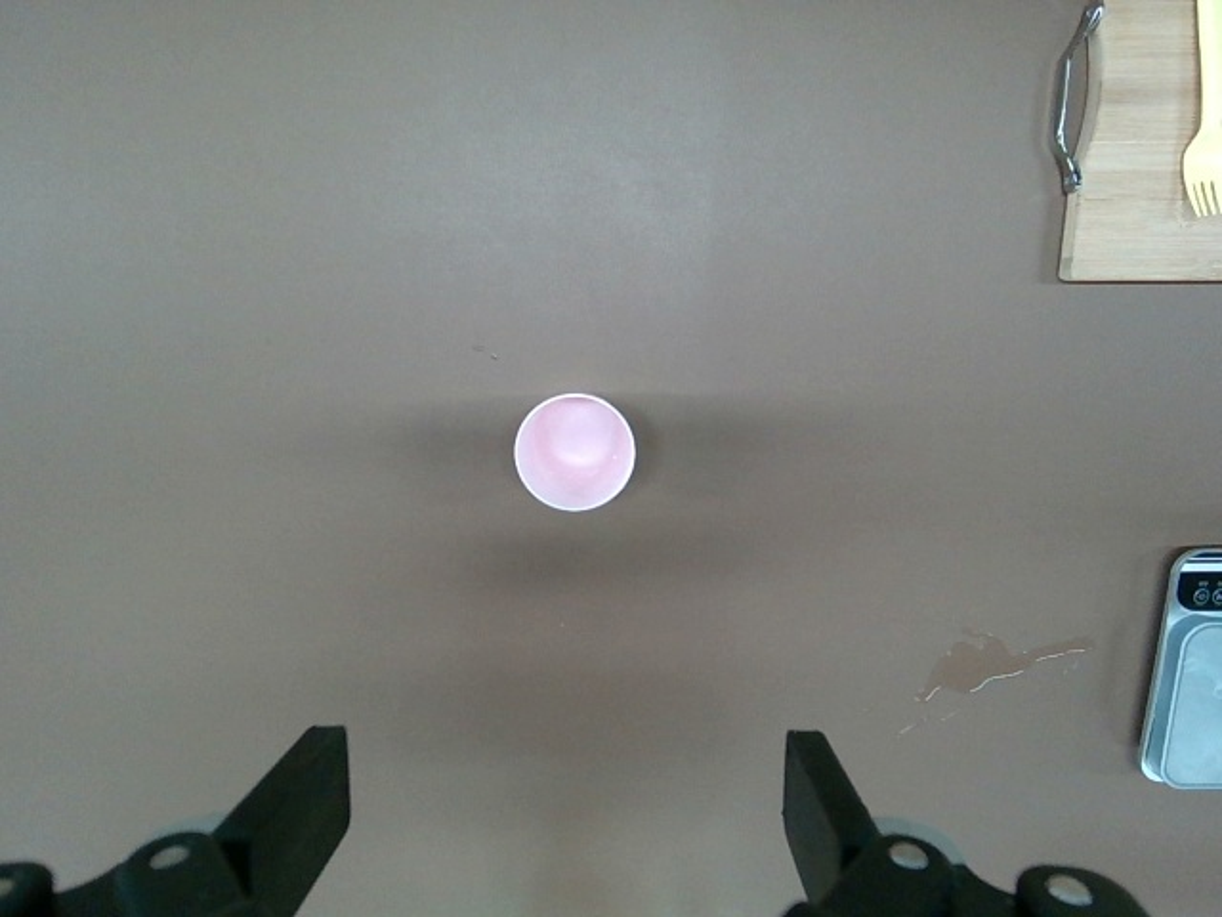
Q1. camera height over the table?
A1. 54.2 centimeters

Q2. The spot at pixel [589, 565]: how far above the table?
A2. 0.0 centimeters

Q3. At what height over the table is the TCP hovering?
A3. 39.6 centimeters

